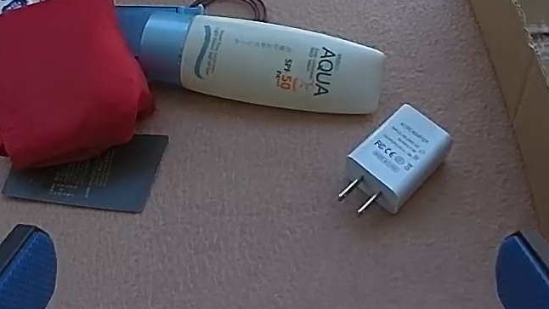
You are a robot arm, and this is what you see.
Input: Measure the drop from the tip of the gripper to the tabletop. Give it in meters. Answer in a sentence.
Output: I'd estimate 0.128 m.
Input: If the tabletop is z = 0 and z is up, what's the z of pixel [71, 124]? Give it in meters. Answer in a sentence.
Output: Its height is 0.031 m.
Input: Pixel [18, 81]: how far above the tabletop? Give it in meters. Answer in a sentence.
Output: Its height is 0.035 m.
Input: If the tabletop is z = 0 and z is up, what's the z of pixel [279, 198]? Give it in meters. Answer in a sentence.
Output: It's 0.000 m up.
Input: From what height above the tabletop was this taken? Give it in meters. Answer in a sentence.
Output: It's 0.251 m up.
